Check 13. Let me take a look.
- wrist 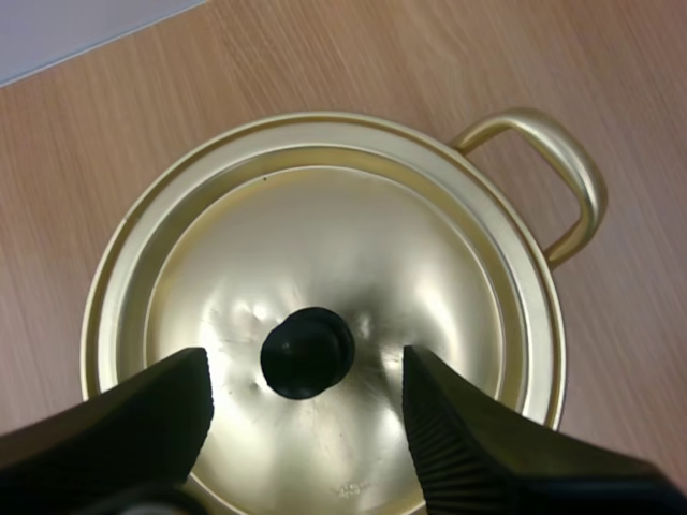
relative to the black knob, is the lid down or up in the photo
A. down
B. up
B
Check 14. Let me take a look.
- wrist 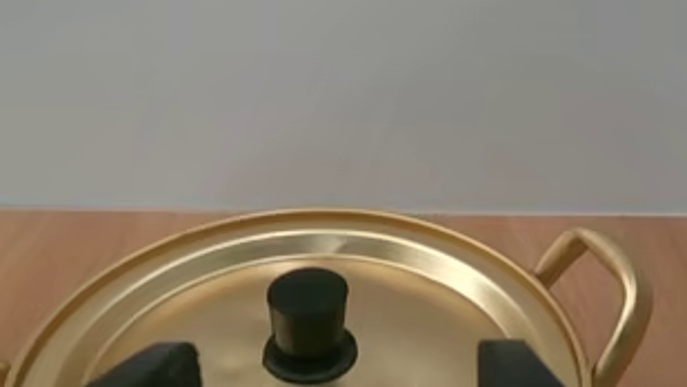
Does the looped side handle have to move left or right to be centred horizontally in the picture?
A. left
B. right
A
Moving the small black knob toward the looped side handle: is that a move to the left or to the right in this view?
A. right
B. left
A
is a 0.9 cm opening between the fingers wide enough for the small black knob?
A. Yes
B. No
B
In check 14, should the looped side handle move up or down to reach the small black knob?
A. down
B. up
A
